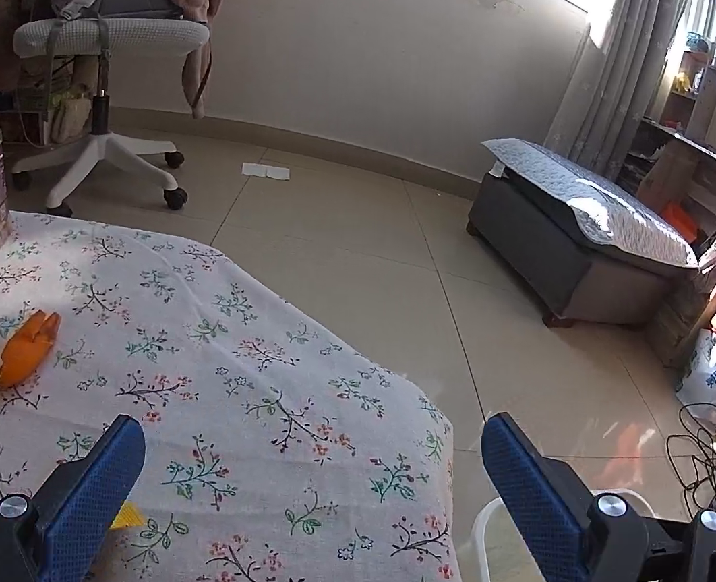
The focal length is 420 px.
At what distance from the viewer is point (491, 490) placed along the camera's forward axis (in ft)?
1.917

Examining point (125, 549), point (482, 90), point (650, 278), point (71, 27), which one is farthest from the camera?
point (482, 90)

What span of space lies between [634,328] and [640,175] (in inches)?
25.69

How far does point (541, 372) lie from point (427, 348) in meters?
0.291

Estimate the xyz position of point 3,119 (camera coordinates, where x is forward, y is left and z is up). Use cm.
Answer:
(109.4, 138.2, 71.3)

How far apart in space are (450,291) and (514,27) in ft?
3.991

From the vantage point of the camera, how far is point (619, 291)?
1.039 m

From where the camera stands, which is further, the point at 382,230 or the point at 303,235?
the point at 382,230

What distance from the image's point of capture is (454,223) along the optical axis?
147.0 cm

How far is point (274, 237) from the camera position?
3.408 ft

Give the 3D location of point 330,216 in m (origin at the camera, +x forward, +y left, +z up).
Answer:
(1.229, 0.079, 0.223)

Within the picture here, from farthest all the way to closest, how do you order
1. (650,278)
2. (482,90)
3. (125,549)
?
(482,90) → (650,278) → (125,549)

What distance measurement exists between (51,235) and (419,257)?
0.939 metres

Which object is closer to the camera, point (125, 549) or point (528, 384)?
point (125, 549)

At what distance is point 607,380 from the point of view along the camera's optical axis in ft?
3.045

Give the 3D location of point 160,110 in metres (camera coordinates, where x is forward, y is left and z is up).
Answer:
(1.509, 0.821, 0.779)

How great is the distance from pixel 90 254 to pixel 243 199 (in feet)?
2.775

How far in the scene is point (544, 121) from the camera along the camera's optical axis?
161.8 centimetres

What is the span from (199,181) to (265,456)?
44.88 inches

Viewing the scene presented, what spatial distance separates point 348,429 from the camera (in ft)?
0.941

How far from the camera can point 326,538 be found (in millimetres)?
210

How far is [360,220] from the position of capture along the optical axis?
1.265 m

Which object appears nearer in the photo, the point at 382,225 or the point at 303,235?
the point at 303,235
